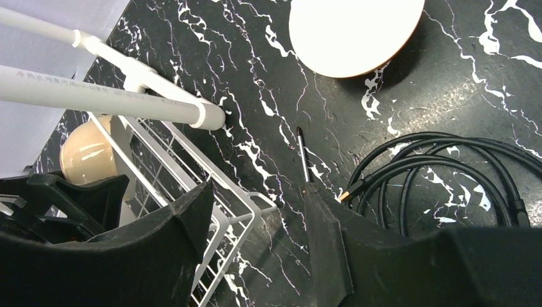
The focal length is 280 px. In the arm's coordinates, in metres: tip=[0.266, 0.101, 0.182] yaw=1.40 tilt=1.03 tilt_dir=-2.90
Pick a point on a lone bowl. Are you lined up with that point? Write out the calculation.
Lone bowl: at (355, 32)
Where the gripper would land if lowered vertically: (352, 176)
Error right in the image ≈ 0.014 m
Error up in the image ≈ 0.138 m
Image right, in the arm's axes = (cos(yaw), sin(yaw)) = (cos(1.40), sin(1.40)) = (0.170, 0.985)
Image up, in the arm's axes = (-sin(yaw), cos(yaw)) = (-0.985, 0.170)
Move = error right × image right + error up × image up = 0.014 × (0.170, 0.985) + 0.138 × (-0.985, 0.170) = (-0.134, 0.037) m
Goal = tip + move = (0.266, 0.101) + (-0.134, 0.037) = (0.132, 0.138) m
Distance to move = √((-0.134)² + 0.037²) = 0.139 m
Lined up (within 0.02 m)? 0.139 ≥ 0.02, so no
